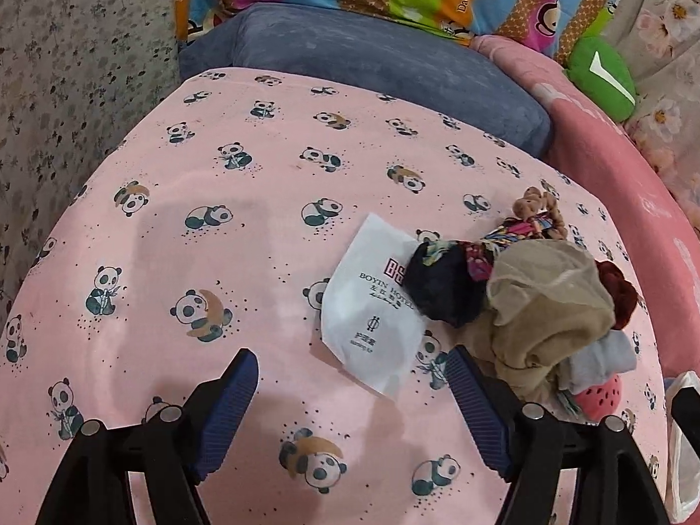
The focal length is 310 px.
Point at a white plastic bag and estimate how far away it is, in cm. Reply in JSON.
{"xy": [373, 326], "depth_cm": 16.8}
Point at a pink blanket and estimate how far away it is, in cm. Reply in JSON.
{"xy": [599, 172], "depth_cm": 48.4}
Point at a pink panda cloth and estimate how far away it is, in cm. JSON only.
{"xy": [205, 240], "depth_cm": 18.6}
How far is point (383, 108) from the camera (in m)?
0.327
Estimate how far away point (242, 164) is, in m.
0.230
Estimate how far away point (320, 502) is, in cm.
12.3
